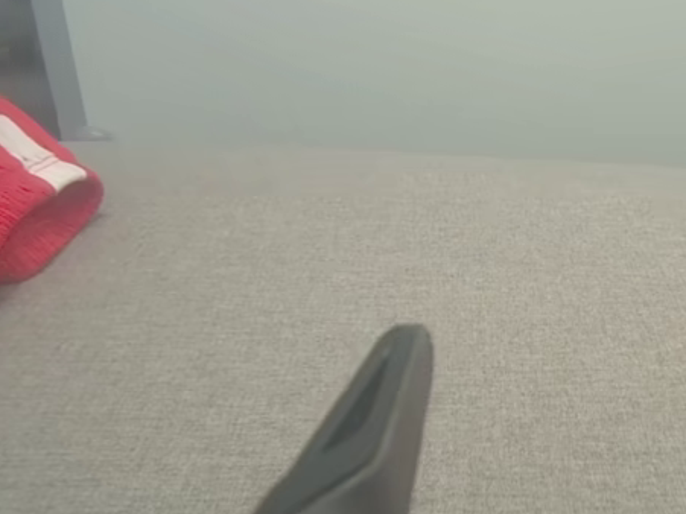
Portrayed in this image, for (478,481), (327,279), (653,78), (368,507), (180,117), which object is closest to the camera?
(368,507)

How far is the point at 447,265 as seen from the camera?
0.340 meters

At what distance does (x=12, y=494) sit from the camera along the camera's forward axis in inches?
9.79

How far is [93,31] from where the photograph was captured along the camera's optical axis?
0.802 meters

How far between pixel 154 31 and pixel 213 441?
2.004 feet

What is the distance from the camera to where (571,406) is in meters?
0.252

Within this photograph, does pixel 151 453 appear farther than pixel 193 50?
No

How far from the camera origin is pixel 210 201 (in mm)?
406

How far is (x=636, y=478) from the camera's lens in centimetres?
22.3

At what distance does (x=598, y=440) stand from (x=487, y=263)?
0.118 metres

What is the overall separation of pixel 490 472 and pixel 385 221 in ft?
0.569

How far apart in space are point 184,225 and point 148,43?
18.22 inches

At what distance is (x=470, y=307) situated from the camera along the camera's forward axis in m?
0.308

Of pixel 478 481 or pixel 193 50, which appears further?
pixel 193 50

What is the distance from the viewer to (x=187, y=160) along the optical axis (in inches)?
17.93

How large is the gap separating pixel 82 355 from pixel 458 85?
0.542 m

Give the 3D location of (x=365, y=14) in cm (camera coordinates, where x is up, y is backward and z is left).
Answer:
(22.8, -74.4, -2.3)

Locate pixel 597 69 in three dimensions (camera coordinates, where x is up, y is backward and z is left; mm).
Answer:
(191, -726, -248)

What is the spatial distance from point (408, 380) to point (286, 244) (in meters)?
0.274

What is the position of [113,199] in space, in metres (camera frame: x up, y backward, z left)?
(0.026, -0.413, 0.105)

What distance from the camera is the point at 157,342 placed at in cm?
30.3

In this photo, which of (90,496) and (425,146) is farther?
(425,146)

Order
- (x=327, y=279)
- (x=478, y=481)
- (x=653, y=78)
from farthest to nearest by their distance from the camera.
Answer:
(x=653, y=78)
(x=327, y=279)
(x=478, y=481)
